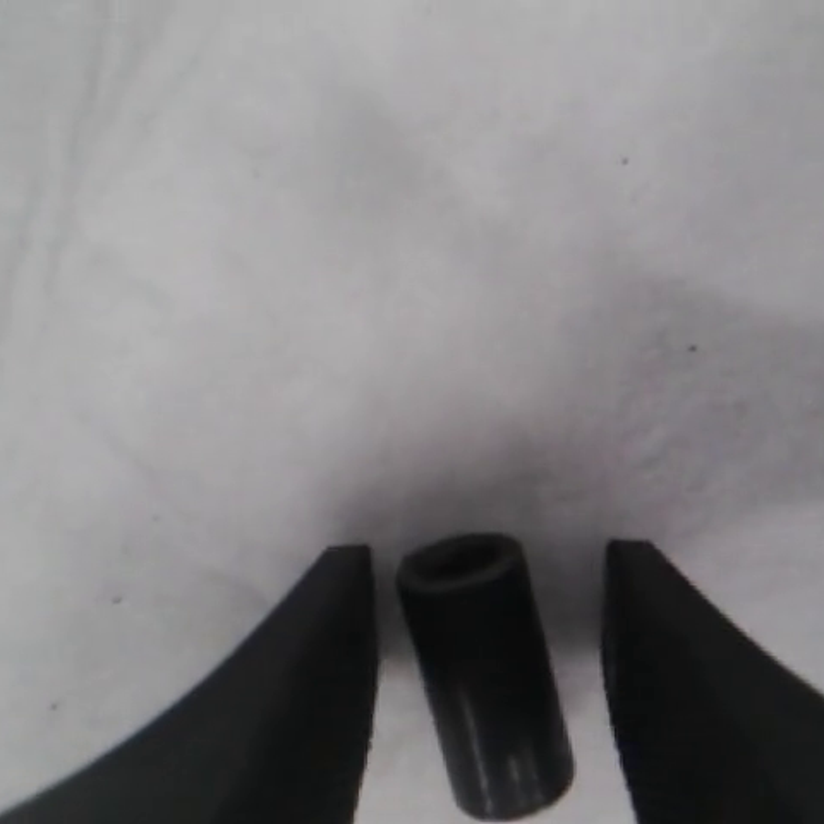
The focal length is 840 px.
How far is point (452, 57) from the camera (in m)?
0.11
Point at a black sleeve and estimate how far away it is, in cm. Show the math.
Location: (484, 678)
Endpoints: (428, 693), (548, 660)
Span in pixels = √((548 - 428)² + (693 - 660)²) = 124 px
Actual span ≈ 1.6 cm
Depth = focal length · actual span / span in pixels = 840 · 1.6 / 124 = 10.8 cm
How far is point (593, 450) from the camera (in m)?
0.12
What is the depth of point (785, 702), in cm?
7.7
